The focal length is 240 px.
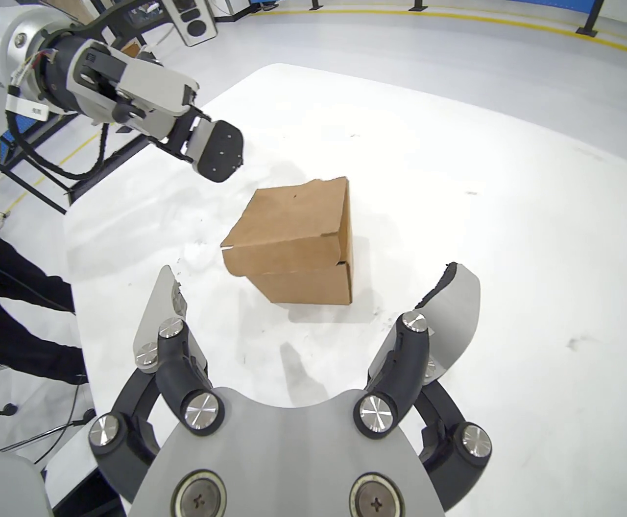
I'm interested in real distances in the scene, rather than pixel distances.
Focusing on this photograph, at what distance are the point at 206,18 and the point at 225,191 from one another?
20.3cm

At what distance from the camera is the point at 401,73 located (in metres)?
1.515

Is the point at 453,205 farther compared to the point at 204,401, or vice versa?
the point at 453,205

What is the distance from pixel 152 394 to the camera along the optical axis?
8.0 centimetres

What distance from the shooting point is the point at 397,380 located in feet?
0.209

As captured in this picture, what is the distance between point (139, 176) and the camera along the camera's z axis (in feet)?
1.490

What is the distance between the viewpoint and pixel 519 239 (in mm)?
204

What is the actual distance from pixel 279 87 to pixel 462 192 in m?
0.421

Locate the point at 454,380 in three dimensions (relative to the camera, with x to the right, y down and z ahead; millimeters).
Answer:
(122, 95, 169)

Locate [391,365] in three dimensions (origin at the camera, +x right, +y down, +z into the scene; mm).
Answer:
(28, 33, 68)

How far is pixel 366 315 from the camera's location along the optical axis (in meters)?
0.212

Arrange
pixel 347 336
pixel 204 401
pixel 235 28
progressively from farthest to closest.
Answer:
pixel 235 28 > pixel 347 336 > pixel 204 401

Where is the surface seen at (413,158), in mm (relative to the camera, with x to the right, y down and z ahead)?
(150, -122, 287)

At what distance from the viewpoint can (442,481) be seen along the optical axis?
0.185ft

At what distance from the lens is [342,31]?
2103mm

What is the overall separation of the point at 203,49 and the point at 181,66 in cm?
43.9

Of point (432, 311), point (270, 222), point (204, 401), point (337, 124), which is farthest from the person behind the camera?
point (337, 124)

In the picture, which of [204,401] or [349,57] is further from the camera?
[349,57]

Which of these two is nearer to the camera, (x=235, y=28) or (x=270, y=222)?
(x=270, y=222)

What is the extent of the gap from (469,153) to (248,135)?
343 mm

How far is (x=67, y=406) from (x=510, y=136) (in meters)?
1.705

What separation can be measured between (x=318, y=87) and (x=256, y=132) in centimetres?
15.4

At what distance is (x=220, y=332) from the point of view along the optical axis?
245mm
